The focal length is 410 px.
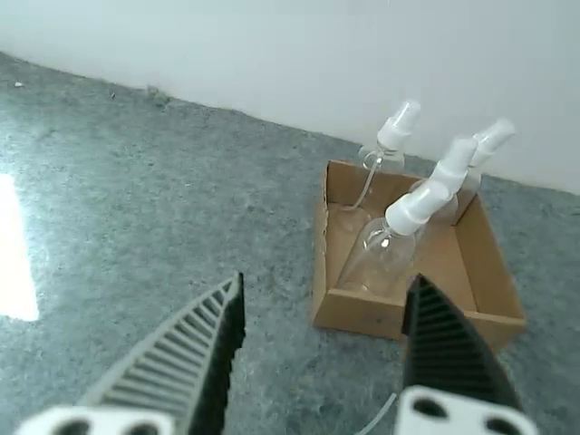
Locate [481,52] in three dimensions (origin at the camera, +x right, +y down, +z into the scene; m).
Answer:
(0.201, -0.178, 0.431)

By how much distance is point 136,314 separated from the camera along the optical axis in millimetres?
301

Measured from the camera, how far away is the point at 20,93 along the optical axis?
17.43 inches

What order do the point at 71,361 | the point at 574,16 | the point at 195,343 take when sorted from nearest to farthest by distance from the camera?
1. the point at 195,343
2. the point at 71,361
3. the point at 574,16

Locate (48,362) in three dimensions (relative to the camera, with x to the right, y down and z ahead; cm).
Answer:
(-15.7, 9.1, 26.7)

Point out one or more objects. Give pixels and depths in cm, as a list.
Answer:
- white wall (273,53): 47.6 cm

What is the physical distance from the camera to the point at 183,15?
462mm

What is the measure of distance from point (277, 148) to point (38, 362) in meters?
0.314

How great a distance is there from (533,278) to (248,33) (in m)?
0.403

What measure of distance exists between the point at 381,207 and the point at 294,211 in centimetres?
9.1

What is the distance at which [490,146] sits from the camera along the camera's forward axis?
29.4cm

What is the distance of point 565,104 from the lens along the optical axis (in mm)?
457

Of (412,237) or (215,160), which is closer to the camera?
(412,237)

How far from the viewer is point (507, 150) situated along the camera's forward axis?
0.522m

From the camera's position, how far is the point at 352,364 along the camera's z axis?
1.030ft

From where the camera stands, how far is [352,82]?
0.485 metres

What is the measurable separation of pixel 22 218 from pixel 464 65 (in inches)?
17.85

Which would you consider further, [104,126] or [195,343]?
[104,126]
